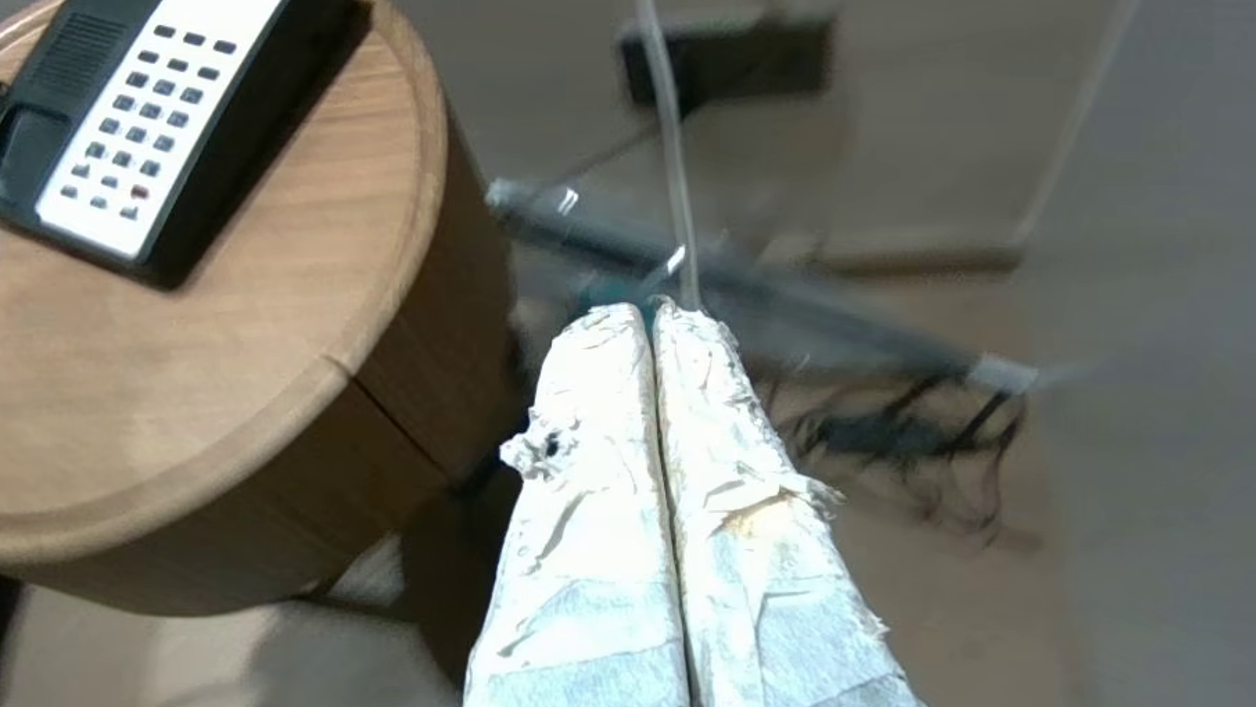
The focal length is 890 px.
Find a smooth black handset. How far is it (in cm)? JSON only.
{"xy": [186, 56], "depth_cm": 42.3}
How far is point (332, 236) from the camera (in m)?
0.421
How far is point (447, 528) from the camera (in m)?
0.995
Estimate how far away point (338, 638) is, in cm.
96.6
